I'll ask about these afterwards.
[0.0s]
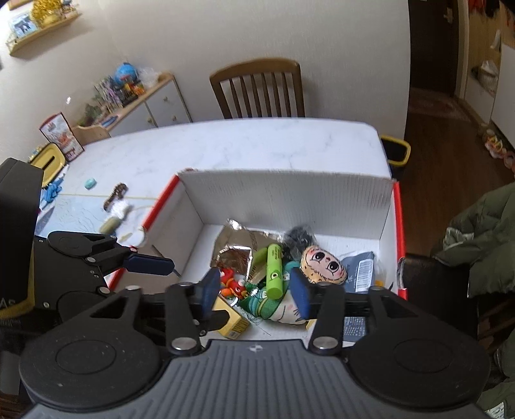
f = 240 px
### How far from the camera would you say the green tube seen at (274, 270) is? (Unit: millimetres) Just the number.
249

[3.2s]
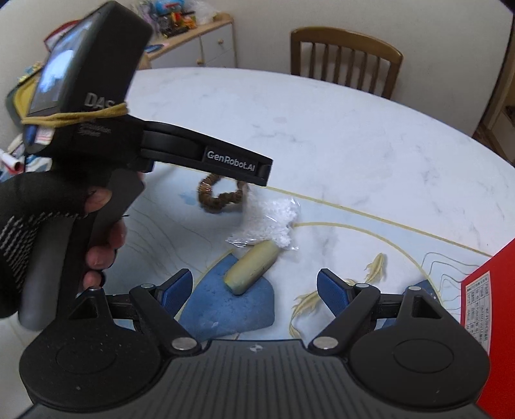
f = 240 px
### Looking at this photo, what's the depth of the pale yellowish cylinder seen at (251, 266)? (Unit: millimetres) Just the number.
181

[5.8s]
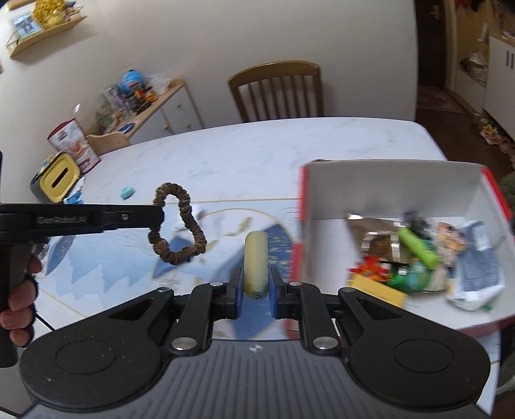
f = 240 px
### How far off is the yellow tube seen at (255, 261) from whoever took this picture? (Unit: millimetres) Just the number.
145

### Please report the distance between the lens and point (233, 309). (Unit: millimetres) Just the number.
89

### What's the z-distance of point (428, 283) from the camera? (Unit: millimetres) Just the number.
220

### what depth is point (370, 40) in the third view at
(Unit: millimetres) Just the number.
835

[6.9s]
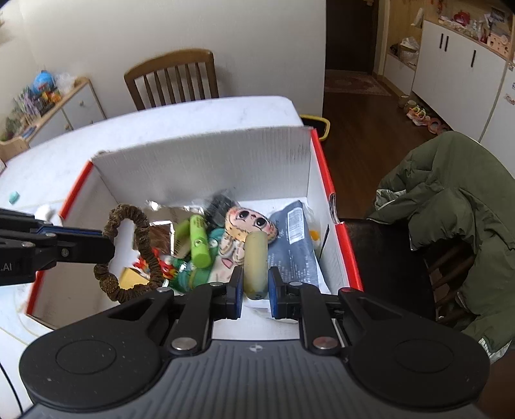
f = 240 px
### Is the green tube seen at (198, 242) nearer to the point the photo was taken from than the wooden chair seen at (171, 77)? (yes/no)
yes

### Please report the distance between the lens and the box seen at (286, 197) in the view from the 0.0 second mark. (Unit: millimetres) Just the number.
293

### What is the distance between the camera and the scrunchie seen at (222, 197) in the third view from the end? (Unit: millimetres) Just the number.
229

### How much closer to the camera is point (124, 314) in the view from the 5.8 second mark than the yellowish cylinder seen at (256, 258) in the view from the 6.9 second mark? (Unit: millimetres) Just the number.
78

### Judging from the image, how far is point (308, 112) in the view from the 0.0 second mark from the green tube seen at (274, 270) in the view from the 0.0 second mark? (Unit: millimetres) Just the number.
1165

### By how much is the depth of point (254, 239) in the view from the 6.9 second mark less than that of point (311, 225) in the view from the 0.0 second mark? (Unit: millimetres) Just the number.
162

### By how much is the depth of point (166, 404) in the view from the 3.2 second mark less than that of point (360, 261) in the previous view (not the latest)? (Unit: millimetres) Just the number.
271

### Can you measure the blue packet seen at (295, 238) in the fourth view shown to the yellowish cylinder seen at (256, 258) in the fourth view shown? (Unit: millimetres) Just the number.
71

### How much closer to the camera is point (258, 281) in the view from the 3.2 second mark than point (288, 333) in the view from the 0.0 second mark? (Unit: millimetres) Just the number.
54

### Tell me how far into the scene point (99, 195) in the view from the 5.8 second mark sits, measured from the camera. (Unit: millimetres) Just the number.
630

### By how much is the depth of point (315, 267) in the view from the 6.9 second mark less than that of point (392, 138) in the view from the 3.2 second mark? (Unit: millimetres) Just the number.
114

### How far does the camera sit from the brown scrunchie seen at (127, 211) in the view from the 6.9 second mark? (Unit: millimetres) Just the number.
161

